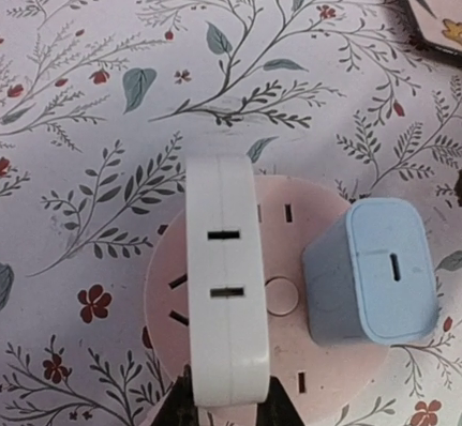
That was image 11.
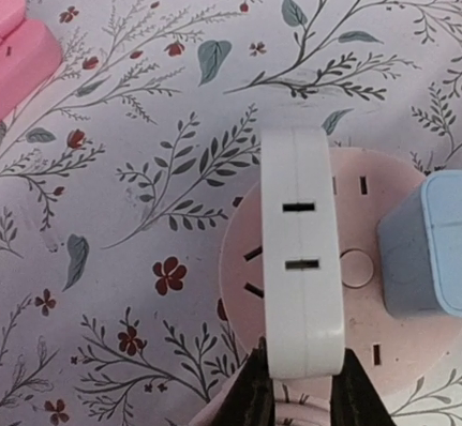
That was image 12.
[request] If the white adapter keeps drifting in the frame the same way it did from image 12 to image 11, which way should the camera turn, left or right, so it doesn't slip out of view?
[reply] left
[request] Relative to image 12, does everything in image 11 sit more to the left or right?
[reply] left
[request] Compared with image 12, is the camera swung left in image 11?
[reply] no
